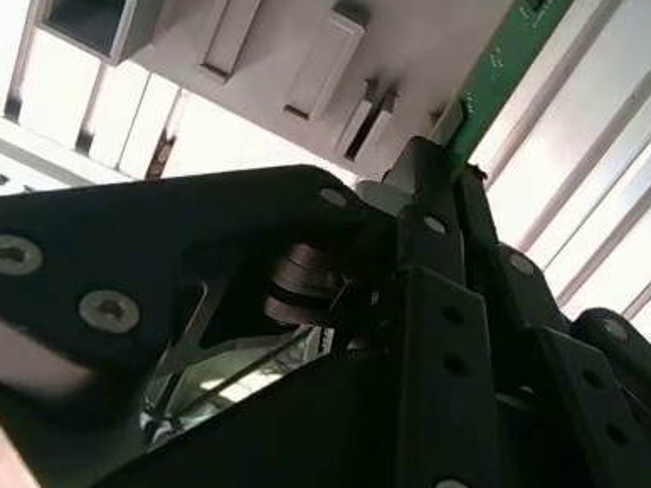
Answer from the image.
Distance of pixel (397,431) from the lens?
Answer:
0.072 meters
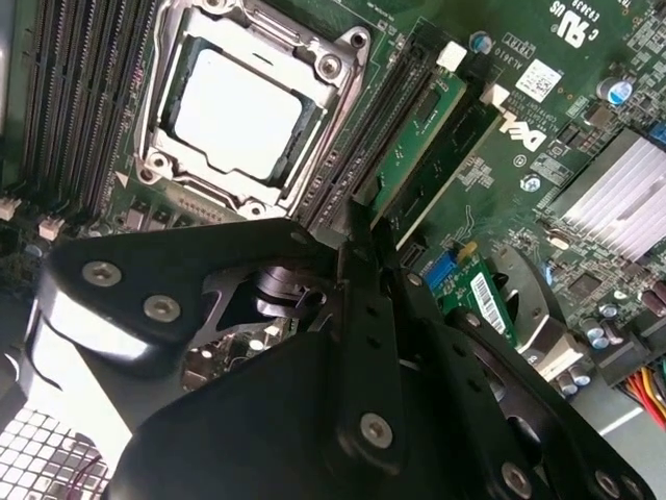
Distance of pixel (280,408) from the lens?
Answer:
0.069 meters
